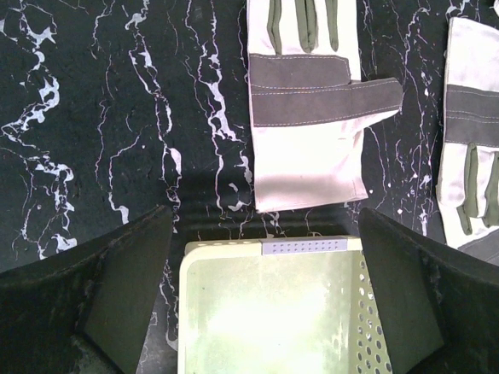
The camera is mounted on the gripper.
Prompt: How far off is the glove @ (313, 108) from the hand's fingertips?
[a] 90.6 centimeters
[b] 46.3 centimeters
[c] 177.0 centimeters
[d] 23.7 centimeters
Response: [d]

